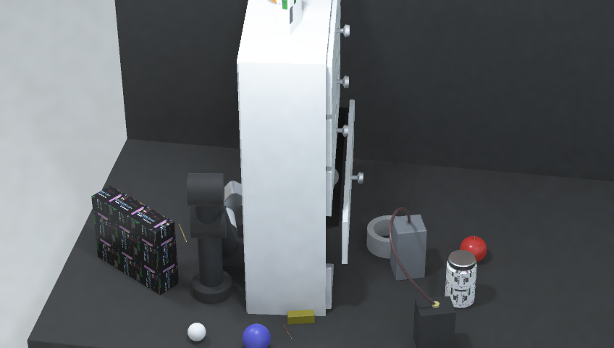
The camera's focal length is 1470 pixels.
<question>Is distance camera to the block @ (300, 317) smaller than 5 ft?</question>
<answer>No.</answer>
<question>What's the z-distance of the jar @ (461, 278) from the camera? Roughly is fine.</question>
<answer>Roughly 11 ft from the viewpoint.</answer>
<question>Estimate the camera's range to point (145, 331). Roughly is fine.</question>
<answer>Depth: 11 ft.</answer>
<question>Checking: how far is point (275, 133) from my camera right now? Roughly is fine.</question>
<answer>Roughly 10 ft from the viewpoint.</answer>
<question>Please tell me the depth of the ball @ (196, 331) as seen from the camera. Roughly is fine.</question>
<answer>Maybe 10 ft.</answer>
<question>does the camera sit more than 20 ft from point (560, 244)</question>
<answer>No.</answer>
